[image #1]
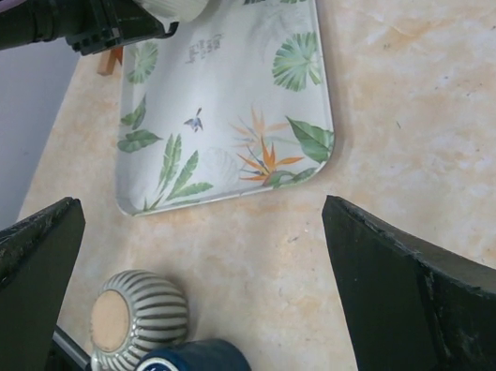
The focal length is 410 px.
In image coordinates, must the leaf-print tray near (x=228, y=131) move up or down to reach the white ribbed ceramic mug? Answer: down
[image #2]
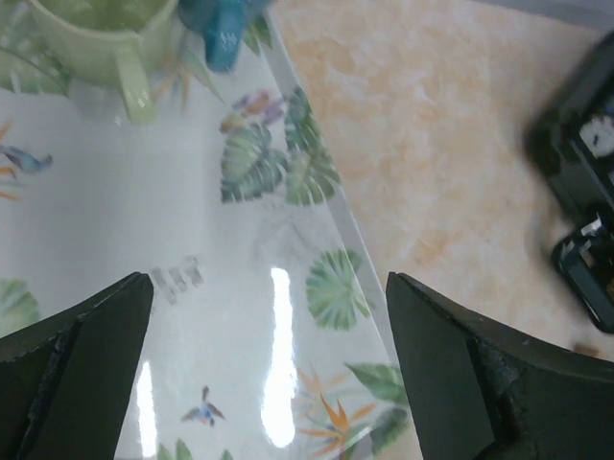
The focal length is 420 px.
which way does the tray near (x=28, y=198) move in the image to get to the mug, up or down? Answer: up
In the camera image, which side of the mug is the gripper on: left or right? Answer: right
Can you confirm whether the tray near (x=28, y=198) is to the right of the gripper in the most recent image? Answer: no
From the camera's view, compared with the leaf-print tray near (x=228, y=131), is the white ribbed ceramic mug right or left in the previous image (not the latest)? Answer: left
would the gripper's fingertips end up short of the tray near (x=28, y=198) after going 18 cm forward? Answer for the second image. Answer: no
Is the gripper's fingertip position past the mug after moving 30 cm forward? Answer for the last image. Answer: yes
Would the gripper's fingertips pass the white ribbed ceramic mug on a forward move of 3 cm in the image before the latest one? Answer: no
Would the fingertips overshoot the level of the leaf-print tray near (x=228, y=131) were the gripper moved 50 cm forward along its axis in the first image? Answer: yes
